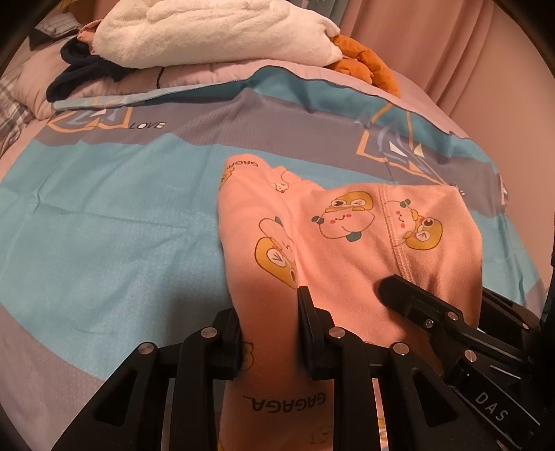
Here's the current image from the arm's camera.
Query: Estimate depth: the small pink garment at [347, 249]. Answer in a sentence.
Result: From the viewpoint of this photo, the small pink garment at [347, 249] is 12.5 centimeters away.
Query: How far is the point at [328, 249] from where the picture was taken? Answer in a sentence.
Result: The distance from the camera to the point at [328, 249] is 13.1 centimeters.
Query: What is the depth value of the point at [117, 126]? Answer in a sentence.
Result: The distance from the camera to the point at [117, 126] is 22.4 centimeters.
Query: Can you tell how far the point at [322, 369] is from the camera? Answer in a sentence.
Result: The estimated depth of the point at [322, 369] from the camera is 6.4 centimeters.
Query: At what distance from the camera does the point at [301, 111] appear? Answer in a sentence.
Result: From the viewpoint of this photo, the point at [301, 111] is 31.8 centimeters away.
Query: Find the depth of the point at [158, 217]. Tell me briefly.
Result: The point at [158, 217] is at a depth of 15.9 centimeters.
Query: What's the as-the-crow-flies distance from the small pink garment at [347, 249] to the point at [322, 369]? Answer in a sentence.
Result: Measured point to point, the small pink garment at [347, 249] and the point at [322, 369] are 7.7 centimeters apart.
